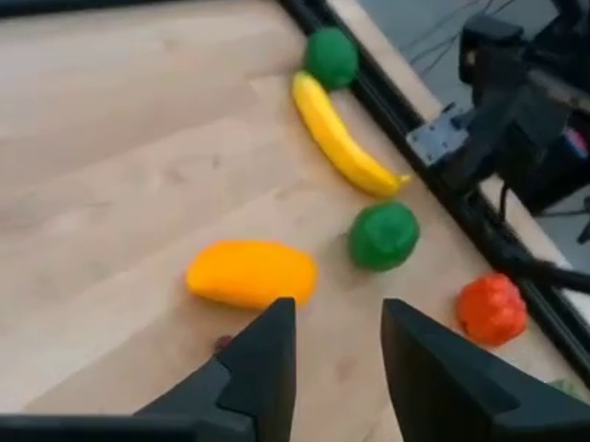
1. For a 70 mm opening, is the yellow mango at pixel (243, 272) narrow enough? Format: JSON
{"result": true}
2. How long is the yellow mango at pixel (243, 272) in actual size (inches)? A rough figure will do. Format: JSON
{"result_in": 4}
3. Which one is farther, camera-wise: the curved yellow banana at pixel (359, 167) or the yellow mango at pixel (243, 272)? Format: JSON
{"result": "curved yellow banana"}
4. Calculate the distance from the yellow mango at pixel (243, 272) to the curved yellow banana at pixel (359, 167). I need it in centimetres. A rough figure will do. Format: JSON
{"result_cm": 23}
